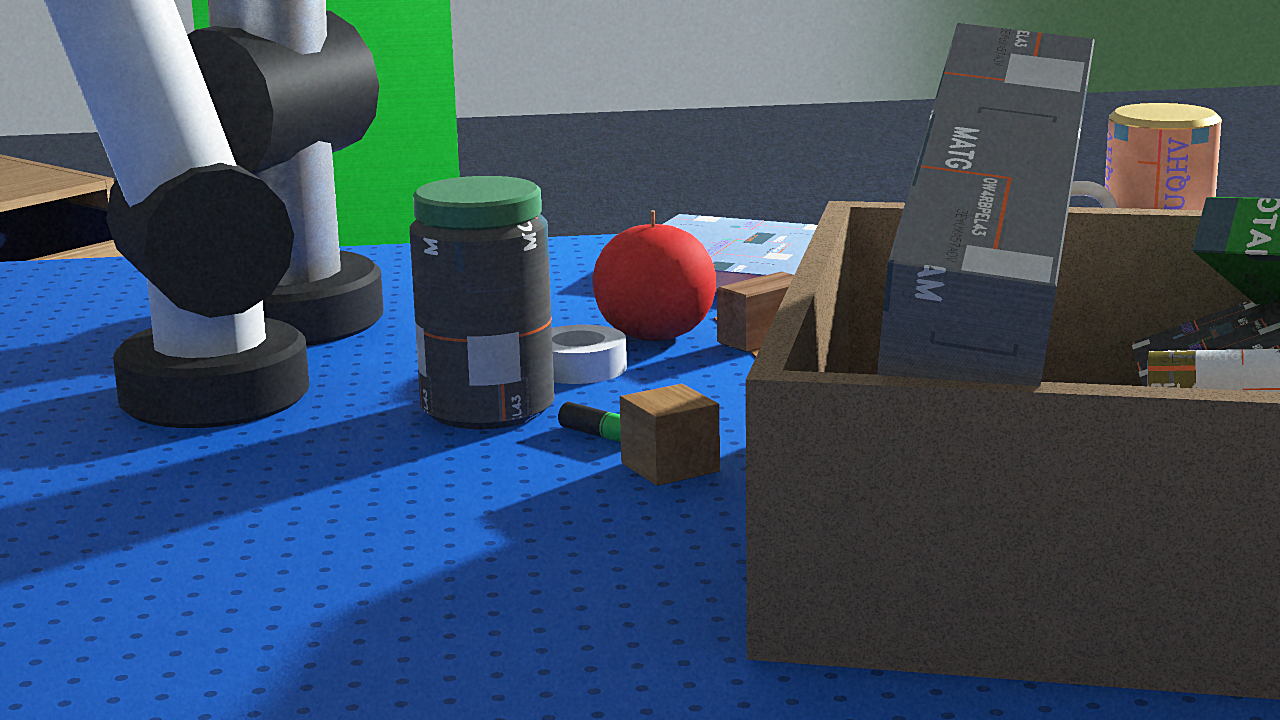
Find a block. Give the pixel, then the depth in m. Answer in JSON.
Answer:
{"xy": [749, 309], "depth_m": 1.129}

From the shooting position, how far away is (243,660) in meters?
0.765

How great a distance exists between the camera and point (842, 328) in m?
0.966

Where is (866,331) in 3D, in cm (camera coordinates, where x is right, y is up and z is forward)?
(12.2, 1.5, 100.0)

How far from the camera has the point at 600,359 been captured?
1090mm

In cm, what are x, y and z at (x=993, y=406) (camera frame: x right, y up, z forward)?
(13.3, -1.8, 70.0)

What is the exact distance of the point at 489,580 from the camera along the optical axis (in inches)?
32.83

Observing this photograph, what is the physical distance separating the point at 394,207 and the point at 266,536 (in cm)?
307.1

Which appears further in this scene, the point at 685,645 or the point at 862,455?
the point at 685,645

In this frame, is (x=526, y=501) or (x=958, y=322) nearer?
(x=958, y=322)

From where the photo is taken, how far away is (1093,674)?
72.5 centimetres

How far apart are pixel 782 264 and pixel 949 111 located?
1.608 feet

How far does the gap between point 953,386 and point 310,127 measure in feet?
1.874

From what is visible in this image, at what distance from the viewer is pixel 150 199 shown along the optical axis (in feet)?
3.293

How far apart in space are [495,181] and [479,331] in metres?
0.089

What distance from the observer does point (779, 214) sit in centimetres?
423.9

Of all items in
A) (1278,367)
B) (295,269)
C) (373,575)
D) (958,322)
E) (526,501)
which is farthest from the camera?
(295,269)

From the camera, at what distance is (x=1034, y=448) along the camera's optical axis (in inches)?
27.62
